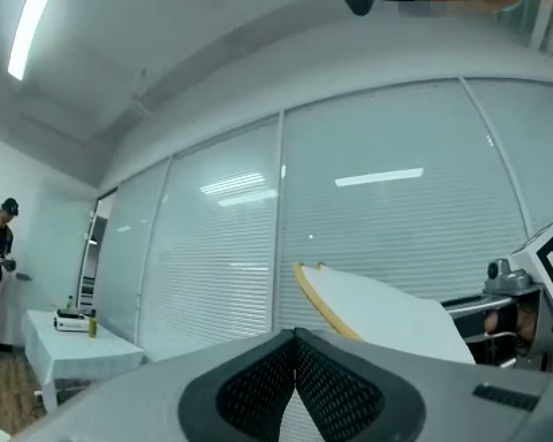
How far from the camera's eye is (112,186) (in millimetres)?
2211

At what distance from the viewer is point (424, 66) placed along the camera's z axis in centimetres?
84.9

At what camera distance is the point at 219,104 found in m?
1.57

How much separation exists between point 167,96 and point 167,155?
1.16 m

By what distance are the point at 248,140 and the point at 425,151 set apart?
1000 millimetres

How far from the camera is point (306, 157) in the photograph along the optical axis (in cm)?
100.7

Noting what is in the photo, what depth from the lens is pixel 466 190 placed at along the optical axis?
2.036 feet

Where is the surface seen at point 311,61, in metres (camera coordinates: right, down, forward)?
(0.244, -1.177, 1.261)

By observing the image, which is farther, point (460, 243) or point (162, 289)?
point (162, 289)

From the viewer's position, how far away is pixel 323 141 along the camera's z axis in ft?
3.27

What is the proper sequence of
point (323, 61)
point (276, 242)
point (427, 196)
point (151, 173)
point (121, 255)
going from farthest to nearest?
point (151, 173) → point (121, 255) → point (323, 61) → point (276, 242) → point (427, 196)

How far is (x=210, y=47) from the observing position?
1.66 metres

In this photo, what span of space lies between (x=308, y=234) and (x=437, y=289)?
1.811 ft

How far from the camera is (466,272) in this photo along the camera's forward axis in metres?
0.55

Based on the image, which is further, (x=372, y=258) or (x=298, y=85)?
(x=298, y=85)

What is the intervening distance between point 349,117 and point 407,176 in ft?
1.50

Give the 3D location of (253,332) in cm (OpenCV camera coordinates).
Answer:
(-10.5, 49.7, 83.1)
